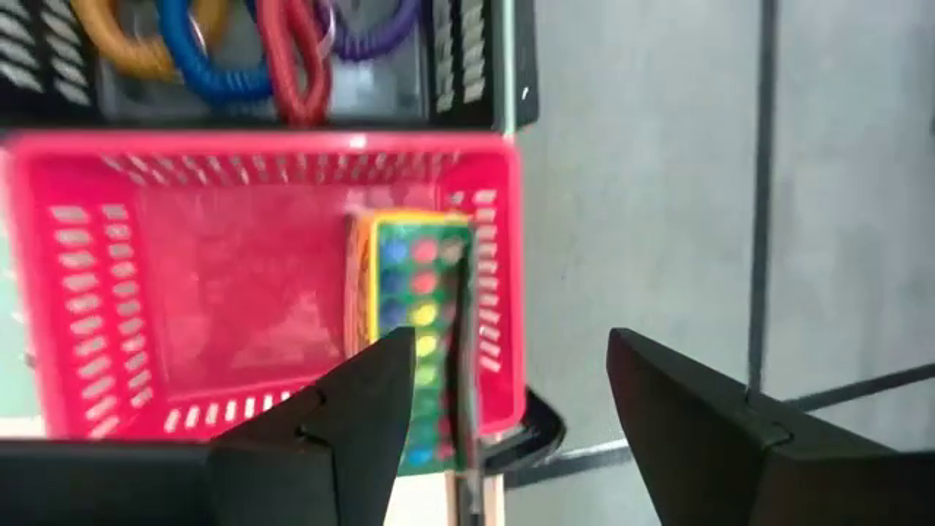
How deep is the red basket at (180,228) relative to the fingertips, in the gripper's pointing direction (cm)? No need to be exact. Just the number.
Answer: 9
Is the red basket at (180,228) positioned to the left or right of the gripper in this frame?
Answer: left
